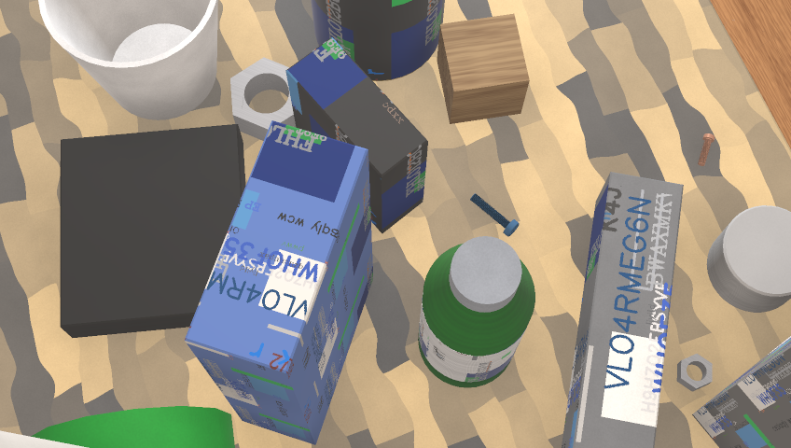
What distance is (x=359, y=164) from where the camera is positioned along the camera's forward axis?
428 mm

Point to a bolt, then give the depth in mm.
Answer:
(495, 216), 601 mm

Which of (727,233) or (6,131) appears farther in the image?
(6,131)

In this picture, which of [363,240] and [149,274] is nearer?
[363,240]

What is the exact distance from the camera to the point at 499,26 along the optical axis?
600mm

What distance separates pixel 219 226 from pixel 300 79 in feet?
0.302

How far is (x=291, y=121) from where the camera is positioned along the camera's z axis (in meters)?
0.611

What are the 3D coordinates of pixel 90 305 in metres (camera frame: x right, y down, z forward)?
(-0.155, 0.041, 0.563)

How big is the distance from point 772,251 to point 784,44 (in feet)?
3.761

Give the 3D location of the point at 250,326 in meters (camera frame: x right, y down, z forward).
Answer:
(-0.053, 0.037, 0.406)

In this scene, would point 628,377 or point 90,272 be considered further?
point 90,272

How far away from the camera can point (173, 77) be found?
56.8 cm

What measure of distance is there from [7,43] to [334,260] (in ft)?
1.023

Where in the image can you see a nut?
(703, 368)

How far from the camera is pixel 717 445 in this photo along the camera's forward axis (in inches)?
22.24

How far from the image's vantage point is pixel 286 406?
474 millimetres

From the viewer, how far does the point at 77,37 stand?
0.587 meters

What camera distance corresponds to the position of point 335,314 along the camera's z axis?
48.4 cm

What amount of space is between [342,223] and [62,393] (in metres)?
0.229
